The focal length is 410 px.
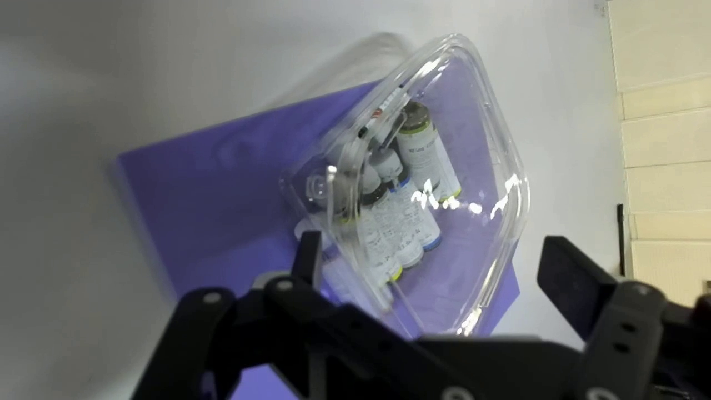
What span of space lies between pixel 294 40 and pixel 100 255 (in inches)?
6.14

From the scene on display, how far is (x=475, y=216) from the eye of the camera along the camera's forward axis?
1.250 feet

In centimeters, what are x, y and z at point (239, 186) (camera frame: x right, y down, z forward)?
(-6.2, -0.8, 21.3)

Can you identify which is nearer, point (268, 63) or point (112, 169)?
point (112, 169)

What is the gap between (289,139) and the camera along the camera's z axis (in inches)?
9.35

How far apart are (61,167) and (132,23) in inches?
2.75

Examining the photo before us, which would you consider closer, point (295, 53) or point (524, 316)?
point (295, 53)

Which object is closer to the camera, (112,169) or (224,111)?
(112,169)

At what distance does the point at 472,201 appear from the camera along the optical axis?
379 mm

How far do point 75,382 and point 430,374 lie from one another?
156 millimetres

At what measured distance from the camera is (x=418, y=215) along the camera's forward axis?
28.4cm

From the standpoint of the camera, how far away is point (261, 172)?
0.732 ft

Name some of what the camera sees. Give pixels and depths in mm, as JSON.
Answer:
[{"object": "lid", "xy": [439, 189], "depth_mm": 309}]

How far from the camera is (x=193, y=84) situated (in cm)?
19.7

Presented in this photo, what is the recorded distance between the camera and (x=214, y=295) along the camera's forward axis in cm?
10.7

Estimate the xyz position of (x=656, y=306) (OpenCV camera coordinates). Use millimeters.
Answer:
(79, 28, 108)

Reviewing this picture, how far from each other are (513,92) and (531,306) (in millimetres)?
256

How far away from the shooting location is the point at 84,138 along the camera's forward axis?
165 millimetres
